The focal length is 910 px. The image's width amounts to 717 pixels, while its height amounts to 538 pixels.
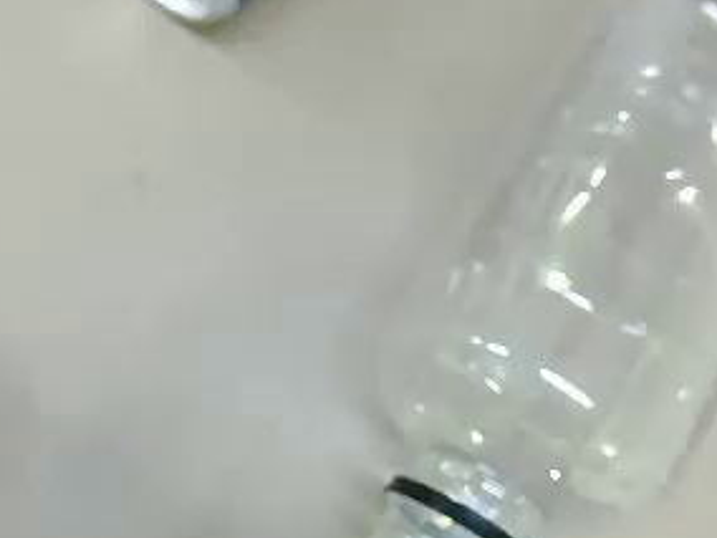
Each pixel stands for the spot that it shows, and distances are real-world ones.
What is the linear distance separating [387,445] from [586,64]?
14.1cm

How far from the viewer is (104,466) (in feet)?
0.779

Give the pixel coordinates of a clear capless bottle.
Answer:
(639,248)

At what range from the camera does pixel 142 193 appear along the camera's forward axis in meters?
0.257

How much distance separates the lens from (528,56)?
0.959 ft

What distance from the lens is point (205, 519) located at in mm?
239

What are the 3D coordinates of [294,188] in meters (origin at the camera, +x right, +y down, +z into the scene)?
(-0.018, -0.023, 0.266)

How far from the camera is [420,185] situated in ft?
0.898

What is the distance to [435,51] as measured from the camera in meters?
0.286

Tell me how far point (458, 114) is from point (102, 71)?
108mm

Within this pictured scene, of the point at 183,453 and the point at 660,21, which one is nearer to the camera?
the point at 183,453

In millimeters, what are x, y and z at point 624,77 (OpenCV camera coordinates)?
(86, -63, 286)

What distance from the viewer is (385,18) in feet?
0.935

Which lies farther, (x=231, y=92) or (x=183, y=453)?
(x=231, y=92)

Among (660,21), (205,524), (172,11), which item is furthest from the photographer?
(660,21)

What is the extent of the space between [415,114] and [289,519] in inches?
4.93

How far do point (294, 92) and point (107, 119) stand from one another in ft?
0.182

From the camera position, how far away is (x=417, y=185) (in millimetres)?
274
